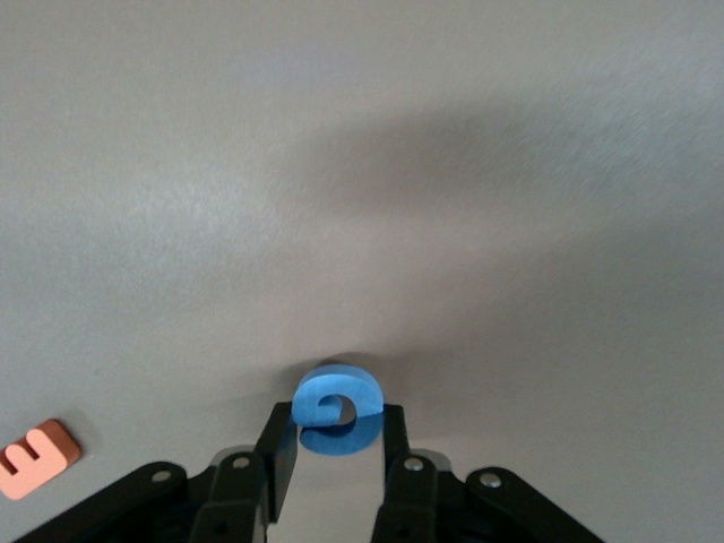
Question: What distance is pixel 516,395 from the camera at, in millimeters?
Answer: about 163 mm

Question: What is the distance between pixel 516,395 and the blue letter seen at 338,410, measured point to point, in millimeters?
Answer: about 66 mm

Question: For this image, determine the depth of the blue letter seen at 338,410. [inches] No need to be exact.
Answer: about 6 in

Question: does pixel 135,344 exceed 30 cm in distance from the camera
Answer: no

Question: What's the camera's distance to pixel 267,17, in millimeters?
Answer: about 140 mm

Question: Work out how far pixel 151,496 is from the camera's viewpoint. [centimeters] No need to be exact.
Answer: about 11 cm

